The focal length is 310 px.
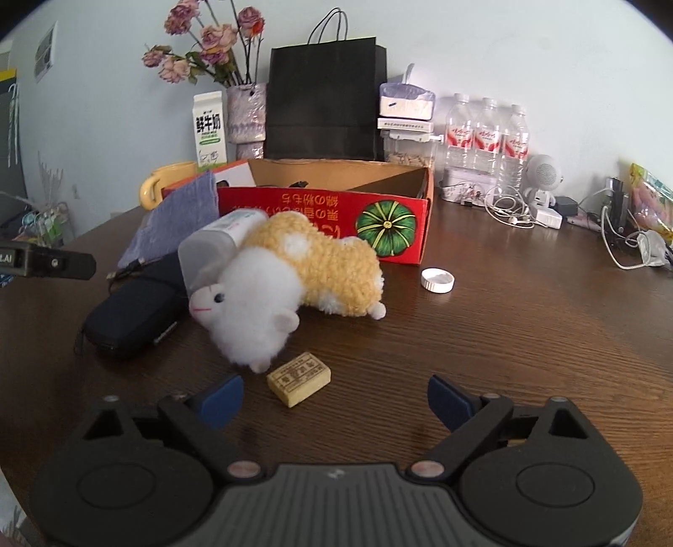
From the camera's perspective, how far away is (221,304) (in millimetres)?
168

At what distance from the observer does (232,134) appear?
2.082 ft

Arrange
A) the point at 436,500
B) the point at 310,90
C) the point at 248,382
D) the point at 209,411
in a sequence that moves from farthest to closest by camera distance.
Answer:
the point at 310,90 → the point at 248,382 → the point at 209,411 → the point at 436,500

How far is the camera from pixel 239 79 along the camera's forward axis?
22.25 inches

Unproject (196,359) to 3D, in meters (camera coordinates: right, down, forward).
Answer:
(-0.097, 0.038, 0.197)

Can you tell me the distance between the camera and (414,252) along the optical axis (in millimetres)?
303

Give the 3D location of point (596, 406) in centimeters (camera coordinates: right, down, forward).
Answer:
(18.1, 7.2, 15.4)

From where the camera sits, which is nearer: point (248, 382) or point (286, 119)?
point (248, 382)

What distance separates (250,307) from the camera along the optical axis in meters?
0.17

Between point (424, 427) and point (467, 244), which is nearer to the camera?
point (424, 427)

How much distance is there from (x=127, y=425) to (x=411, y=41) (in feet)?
2.56

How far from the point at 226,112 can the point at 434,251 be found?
620 mm

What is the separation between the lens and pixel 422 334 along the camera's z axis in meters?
0.22

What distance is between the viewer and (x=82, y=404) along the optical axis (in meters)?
0.15

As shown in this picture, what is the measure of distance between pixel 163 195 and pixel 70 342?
22.5 cm

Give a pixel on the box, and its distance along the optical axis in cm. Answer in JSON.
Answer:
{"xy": [336, 202], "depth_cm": 29.3}

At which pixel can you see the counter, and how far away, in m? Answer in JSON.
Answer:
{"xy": [504, 336], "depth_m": 0.221}

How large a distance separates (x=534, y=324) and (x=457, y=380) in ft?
0.36

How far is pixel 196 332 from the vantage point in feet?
0.72
